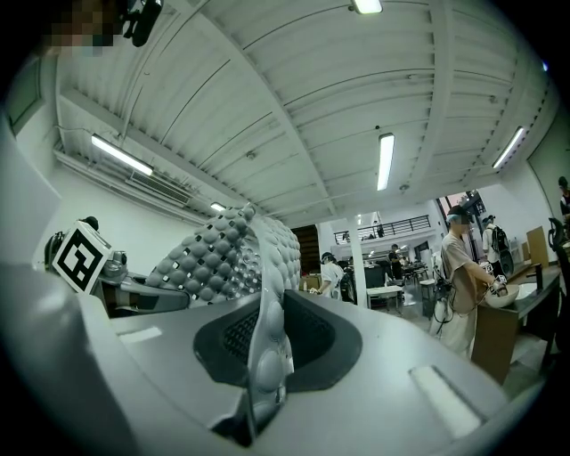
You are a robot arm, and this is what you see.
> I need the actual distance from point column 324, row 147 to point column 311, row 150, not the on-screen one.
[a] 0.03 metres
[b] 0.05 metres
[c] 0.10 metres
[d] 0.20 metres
[d] 0.20 metres
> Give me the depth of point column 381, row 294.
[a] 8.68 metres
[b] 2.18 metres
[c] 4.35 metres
[b] 2.18 metres
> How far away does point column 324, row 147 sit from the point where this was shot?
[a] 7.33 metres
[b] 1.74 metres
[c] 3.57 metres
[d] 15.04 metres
[b] 1.74 metres
